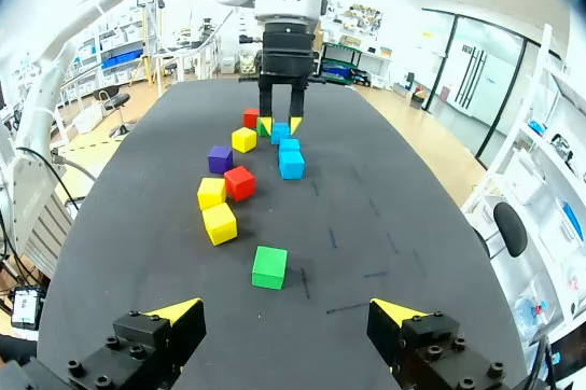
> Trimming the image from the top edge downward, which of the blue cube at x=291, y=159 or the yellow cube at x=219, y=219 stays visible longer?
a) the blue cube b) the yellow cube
b)
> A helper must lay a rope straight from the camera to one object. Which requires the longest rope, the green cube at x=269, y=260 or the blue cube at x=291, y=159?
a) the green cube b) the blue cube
b)
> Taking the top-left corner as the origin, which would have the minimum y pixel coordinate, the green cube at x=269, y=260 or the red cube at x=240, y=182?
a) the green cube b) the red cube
b)
